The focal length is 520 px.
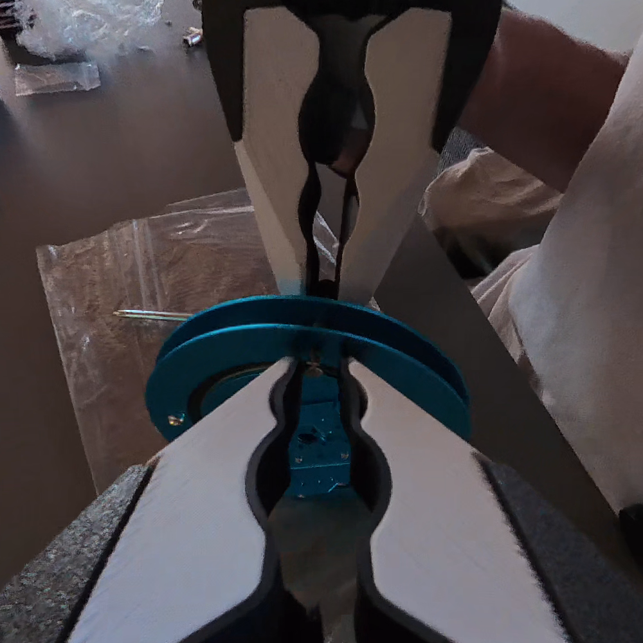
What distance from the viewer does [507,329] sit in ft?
1.019

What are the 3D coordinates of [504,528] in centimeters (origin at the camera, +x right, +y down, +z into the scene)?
(2.9, 3.3, 7.7)

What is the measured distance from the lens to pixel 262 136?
17.2 centimetres

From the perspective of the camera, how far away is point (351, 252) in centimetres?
16.2

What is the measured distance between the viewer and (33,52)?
0.448 m

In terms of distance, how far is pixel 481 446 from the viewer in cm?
25.5

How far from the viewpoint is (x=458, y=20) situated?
170 millimetres

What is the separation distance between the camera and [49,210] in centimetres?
35.4

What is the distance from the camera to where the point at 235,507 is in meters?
0.081

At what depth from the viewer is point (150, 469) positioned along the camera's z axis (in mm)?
90
